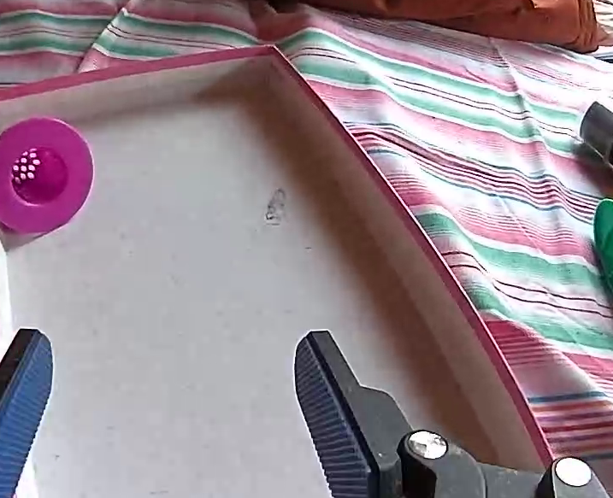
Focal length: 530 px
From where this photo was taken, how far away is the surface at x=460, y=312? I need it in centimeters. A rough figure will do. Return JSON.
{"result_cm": 22}

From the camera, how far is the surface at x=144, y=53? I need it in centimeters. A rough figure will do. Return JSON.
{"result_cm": 35}

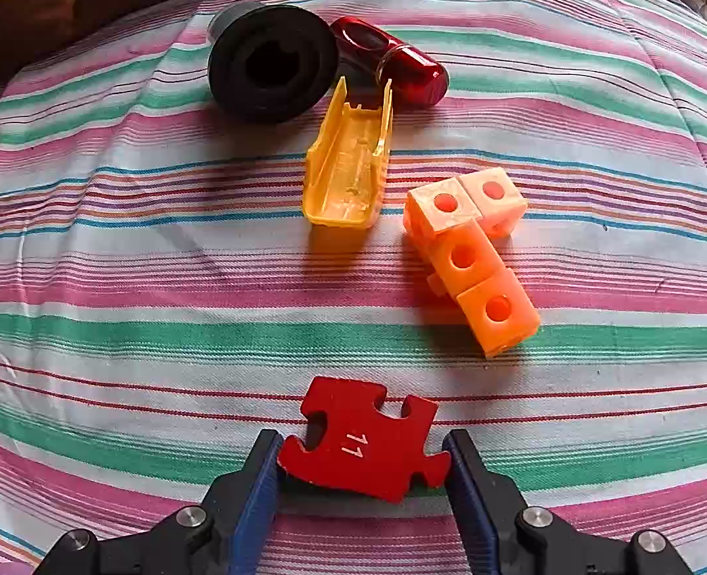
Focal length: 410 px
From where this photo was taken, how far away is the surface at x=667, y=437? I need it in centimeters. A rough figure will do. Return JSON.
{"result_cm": 11}

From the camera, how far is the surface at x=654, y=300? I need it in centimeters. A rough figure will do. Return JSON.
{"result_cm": 13}

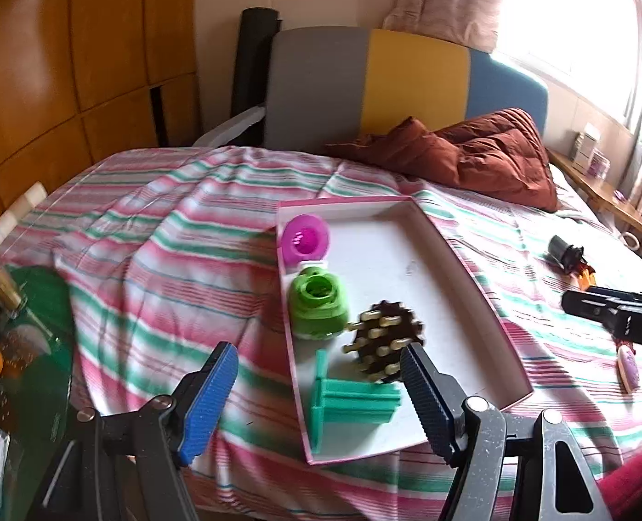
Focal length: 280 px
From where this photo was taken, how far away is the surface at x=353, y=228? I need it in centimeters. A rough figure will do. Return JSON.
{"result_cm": 36}

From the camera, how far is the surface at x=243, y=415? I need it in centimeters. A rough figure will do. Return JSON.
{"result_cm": 18}

